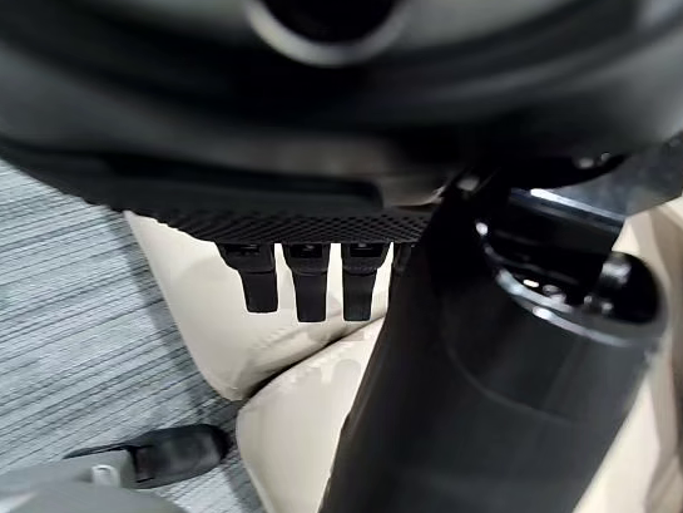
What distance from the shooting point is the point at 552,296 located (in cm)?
5.5

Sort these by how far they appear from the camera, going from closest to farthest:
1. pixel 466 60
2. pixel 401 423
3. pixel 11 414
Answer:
1. pixel 466 60
2. pixel 401 423
3. pixel 11 414

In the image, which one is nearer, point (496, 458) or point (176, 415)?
point (496, 458)

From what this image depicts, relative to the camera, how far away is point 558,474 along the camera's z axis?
0.191 ft

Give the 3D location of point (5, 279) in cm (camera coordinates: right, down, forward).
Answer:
(-49.3, 3.4, 56.4)

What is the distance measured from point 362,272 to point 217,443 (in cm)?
54.0

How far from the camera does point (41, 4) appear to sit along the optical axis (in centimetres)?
4.2

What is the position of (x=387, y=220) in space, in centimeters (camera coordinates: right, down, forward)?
(1.0, -0.7, 8.0)

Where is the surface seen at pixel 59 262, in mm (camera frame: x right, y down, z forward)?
(-430, 11, 589)

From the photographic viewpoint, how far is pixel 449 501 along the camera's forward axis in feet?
0.207

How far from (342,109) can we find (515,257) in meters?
0.036

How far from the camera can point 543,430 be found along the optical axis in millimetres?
55

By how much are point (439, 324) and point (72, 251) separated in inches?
27.11

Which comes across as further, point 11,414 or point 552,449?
point 11,414

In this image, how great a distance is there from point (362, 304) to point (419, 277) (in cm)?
9.5

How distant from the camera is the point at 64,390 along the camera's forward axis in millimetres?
544

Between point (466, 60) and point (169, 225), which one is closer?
point (466, 60)

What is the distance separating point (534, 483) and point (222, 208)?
0.070m

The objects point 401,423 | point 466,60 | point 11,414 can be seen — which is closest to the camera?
point 466,60

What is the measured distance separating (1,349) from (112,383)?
15.3cm

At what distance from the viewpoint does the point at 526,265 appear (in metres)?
0.061

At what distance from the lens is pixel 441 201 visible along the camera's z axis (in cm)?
6.7

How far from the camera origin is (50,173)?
2.41 inches
